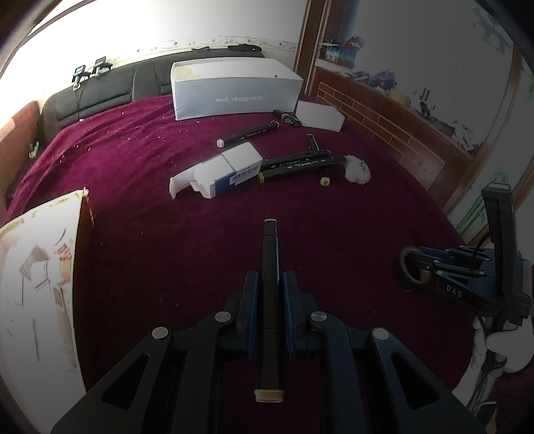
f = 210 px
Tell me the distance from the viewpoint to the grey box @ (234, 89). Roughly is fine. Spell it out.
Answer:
Three hundred fifty-two millimetres
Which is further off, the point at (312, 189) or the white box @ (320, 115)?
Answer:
The white box @ (320, 115)
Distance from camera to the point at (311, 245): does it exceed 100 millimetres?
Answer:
Yep
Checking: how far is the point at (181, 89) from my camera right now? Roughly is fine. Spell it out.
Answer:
Three hundred seven millimetres
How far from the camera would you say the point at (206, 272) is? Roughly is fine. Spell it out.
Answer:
One hundred eighty-one millimetres
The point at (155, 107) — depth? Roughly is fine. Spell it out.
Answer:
Four hundred seven millimetres
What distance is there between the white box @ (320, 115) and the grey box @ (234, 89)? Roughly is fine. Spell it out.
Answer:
One hundred ninety-seven millimetres
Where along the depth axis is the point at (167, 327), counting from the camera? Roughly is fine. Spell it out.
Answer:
One hundred forty-two millimetres
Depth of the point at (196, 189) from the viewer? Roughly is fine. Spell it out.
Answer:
Two hundred thirty-one millimetres
